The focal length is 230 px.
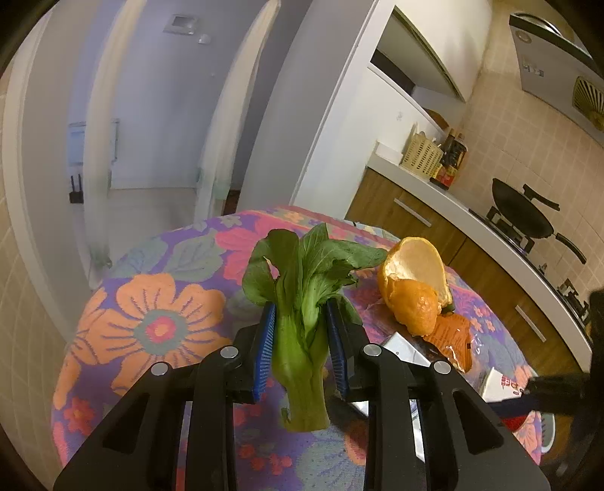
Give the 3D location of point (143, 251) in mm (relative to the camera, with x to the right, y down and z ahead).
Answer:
(-158, 1, 193)

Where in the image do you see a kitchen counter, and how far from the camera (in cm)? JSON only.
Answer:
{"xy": [472, 219], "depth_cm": 47.0}

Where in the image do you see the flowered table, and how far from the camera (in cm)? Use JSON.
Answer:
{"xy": [162, 325], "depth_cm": 14.4}

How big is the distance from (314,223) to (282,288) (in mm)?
250

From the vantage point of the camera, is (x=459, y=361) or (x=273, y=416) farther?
(x=459, y=361)

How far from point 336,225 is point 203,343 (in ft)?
0.920

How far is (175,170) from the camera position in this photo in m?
1.665

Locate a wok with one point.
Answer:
[525,219]

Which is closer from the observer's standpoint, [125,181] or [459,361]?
[459,361]

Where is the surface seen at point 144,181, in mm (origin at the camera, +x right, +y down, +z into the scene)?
(-1299, -571, 1539)

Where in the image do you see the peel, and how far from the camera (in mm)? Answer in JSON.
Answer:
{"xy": [415, 283], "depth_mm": 213}

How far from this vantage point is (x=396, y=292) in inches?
8.24

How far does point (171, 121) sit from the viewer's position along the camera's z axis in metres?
1.368

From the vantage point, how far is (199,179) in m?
0.790

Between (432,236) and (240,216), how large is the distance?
52.5 centimetres

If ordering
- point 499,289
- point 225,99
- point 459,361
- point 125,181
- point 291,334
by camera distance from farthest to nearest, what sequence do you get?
point 125,181, point 225,99, point 499,289, point 459,361, point 291,334

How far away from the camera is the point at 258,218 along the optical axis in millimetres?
312

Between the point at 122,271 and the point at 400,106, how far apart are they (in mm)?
833

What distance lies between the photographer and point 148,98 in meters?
1.125

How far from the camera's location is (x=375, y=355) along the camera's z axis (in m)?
0.073

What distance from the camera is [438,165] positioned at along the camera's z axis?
80.4 cm

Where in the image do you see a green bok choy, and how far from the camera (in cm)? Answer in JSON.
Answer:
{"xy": [302, 302], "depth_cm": 10.8}
